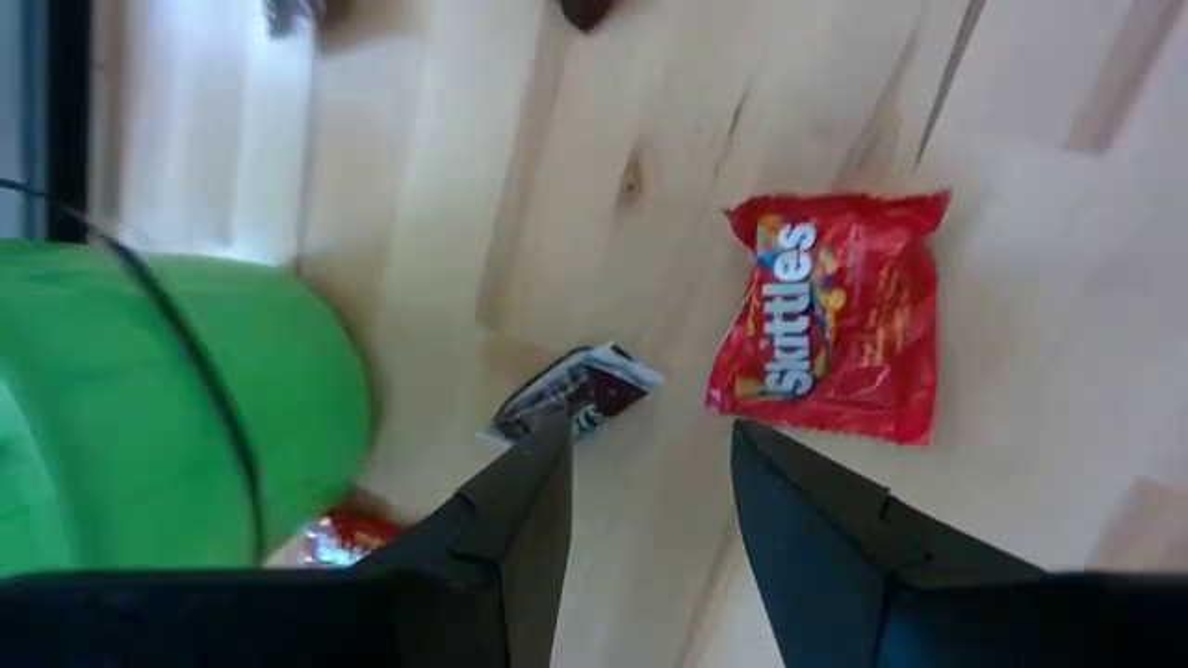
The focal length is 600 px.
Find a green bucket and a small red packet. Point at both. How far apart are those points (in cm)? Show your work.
Green bucket: at (121, 479), depth: about 13.8 cm
Small red packet: at (826, 353), depth: about 18.3 cm
Gap across the image: about 18.2 cm
Depth gap = 18.3 - 13.8 = 4.5 cm
Straight-line distance = sqrt(gap across the image^2 + depth gap^2) = sqrt(18.2^2 + 4.5^2) = 18.7 cm
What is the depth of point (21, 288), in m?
0.139
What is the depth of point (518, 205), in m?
0.223
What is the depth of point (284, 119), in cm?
25.2
